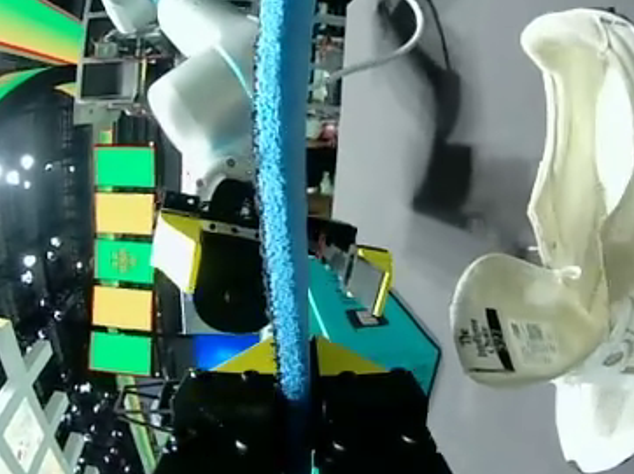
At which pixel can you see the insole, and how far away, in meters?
[281, 133], 0.060 meters

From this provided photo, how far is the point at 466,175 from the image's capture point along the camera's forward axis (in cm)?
40.8

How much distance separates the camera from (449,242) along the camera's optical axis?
0.451 meters

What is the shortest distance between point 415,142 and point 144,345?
6498 mm

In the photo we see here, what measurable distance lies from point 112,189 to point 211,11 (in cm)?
642.9

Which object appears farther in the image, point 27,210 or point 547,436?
point 27,210

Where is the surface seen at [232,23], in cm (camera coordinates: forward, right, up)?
(35.1, -9.4, 23.2)

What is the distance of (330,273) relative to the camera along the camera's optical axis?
676 millimetres

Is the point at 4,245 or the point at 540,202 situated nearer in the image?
the point at 540,202

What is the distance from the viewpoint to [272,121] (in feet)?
0.195

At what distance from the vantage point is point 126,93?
6.441 ft

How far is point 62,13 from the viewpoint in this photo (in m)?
3.727

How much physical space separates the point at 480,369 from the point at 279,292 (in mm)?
106

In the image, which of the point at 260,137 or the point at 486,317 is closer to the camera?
the point at 260,137

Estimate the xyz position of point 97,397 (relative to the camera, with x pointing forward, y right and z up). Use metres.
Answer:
(5.581, -4.056, -3.116)

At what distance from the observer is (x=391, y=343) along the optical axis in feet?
1.562

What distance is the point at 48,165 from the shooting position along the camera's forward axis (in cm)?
464.7

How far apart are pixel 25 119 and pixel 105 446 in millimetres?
6083
